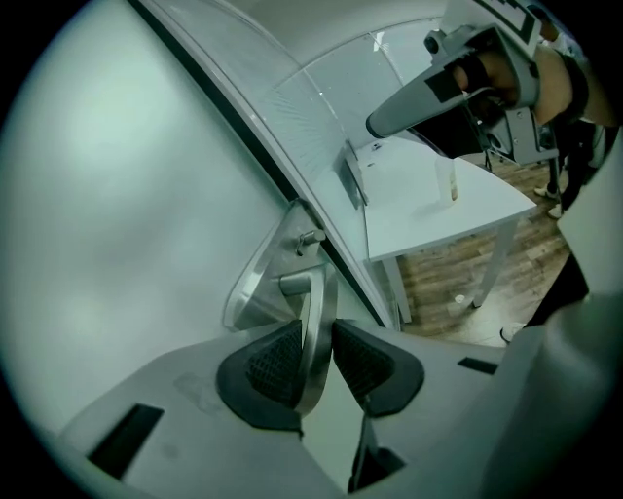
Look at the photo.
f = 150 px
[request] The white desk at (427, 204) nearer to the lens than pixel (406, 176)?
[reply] Yep
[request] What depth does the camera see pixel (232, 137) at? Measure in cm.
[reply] It's 15.6 centimeters away.
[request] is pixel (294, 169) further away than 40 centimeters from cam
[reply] Nope
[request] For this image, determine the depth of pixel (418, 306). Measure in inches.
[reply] Maybe 35.3 inches.
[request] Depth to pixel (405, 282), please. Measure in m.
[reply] It's 1.087 meters away.
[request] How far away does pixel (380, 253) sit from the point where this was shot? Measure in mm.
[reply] I'd estimate 455 millimeters.
